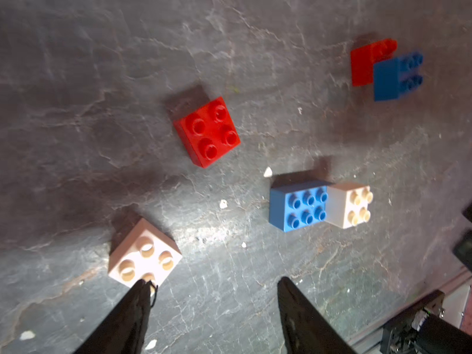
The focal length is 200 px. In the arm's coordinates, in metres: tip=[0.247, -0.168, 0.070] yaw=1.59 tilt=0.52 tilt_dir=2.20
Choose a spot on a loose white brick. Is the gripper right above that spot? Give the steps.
Loose white brick: at (145, 252)
Going straight down, the gripper lands at: (179, 235)
Error right in the image: about -0.026 m
Error up in the image: about 0.003 m
Image right, in the arm's axes = (cos(yaw), sin(yaw)) = (cos(1.59), sin(1.59)) = (-0.019, 1.000)
Image up, in the arm's axes = (-sin(yaw), cos(yaw)) = (-1.000, -0.019)
Move = error right * image right + error up * image up = -0.026 * (-0.019, 1.000) + 0.003 * (-1.000, -0.019) = (-0.003, -0.026) m
Target = tip + move = (0.247, -0.168) + (-0.003, -0.026) = (0.244, -0.194) m
Distance to move = sqrt((-0.003)^2 + (-0.026)^2) = 0.026 m
Lined up (within 0.02 m)? 0.026 >= 0.02, so no
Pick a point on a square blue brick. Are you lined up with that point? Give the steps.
Square blue brick: at (394, 76)
Going straight down, the gripper lands at: (179, 235)
Error right in the image: about 0.181 m
Error up in the image: about 0.114 m
Image right, in the arm's axes = (cos(yaw), sin(yaw)) = (cos(1.59), sin(1.59)) = (-0.019, 1.000)
Image up, in the arm's axes = (-sin(yaw), cos(yaw)) = (-1.000, -0.019)
Move = error right * image right + error up * image up = 0.181 * (-0.019, 1.000) + 0.114 * (-1.000, -0.019) = (-0.117, 0.179) m
Target = tip + move = (0.247, -0.168) + (-0.117, 0.179) = (0.130, 0.011) m
Distance to move = sqrt((-0.117)^2 + 0.179^2) = 0.214 m
Lined up (within 0.02 m)? 0.214 >= 0.02, so no
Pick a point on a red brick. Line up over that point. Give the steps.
Red brick: at (207, 131)
Going straight down, the gripper lands at: (179, 235)
Error right in the image: about 0.015 m
Error up in the image: about 0.070 m
Image right, in the arm's axes = (cos(yaw), sin(yaw)) = (cos(1.59), sin(1.59)) = (-0.019, 1.000)
Image up, in the arm's axes = (-sin(yaw), cos(yaw)) = (-1.000, -0.019)
Move = error right * image right + error up * image up = 0.015 * (-0.019, 1.000) + 0.070 * (-1.000, -0.019) = (-0.070, 0.014) m
Target = tip + move = (0.247, -0.168) + (-0.070, 0.014) = (0.177, -0.154) m
Distance to move = sqrt((-0.070)^2 + 0.014^2) = 0.071 m
Already lined up (within 0.02 m)? 0.071 >= 0.02, so no
